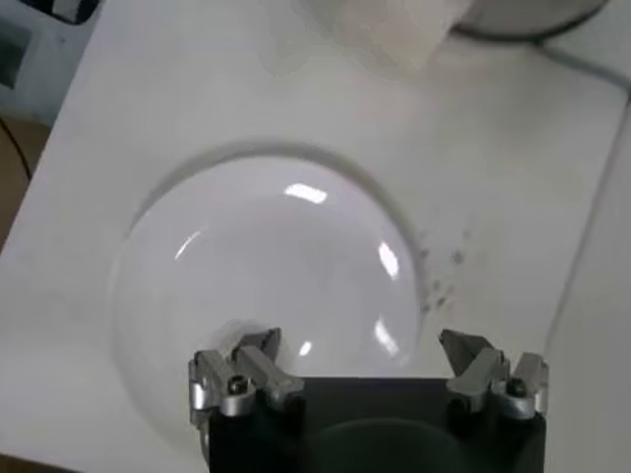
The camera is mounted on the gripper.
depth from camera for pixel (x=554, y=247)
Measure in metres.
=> about 0.518 metres
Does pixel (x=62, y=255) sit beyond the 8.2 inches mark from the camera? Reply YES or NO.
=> YES
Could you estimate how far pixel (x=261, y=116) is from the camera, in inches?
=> about 18.4 inches
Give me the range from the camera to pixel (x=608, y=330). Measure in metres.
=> about 0.423 metres
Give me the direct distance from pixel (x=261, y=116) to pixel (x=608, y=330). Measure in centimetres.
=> about 43.8 centimetres
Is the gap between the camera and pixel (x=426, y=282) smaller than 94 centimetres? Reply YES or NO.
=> YES
